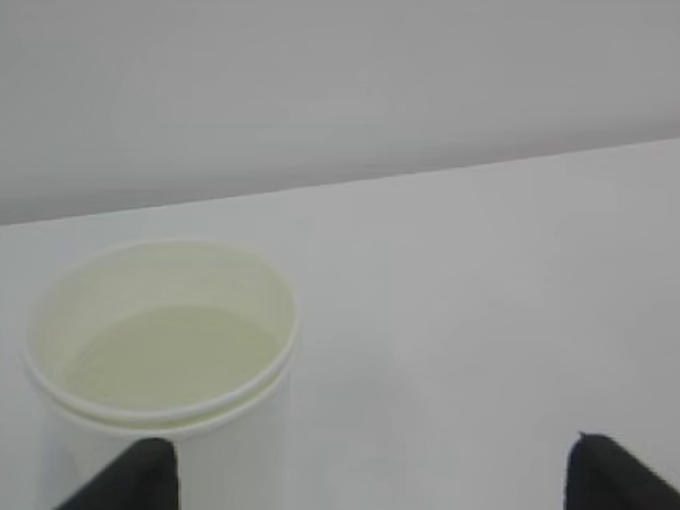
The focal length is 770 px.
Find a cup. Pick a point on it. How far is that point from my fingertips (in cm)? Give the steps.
Where the fingertips would meet: pixel (372, 494), depth ≈ 12.0 cm
Cup: pixel (166, 338), depth ≈ 22.7 cm
Ahead = object depth - fingertip depth = 22.7 - 12.0 = 10.7 cm
Right of the fingertips ≈ -5.8 cm
Down from the fingertips ≈ -1.8 cm
Distance = √(ahead² + right² + down²) = √(10.7² + (-5.8)² + (-1.8)²) = 12.3 cm
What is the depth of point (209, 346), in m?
0.223
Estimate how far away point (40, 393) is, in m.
0.185
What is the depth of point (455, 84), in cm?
44.5
